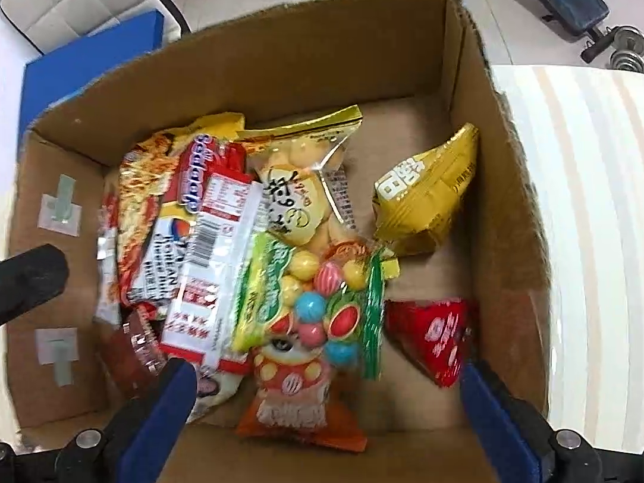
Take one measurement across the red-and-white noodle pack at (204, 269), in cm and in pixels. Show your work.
Actual size ≈ 3.8 cm
Opposite edges: (182, 264), (239, 278)
Size in pixels = √((239 - 182)² + (278 - 264)²) = 59 px
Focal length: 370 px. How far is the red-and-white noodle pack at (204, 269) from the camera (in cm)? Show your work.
Depth = focal length × actual size / size in pixels = 370 × 3.8 / 59 = 23.8 cm
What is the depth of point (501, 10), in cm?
98.6
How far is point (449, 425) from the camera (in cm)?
21.7
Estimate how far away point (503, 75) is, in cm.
24.6
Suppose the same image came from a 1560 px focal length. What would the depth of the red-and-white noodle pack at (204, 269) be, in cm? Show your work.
Depth = focal length × actual size / size in pixels = 1560 × 3.8 / 59 = 100.5 cm
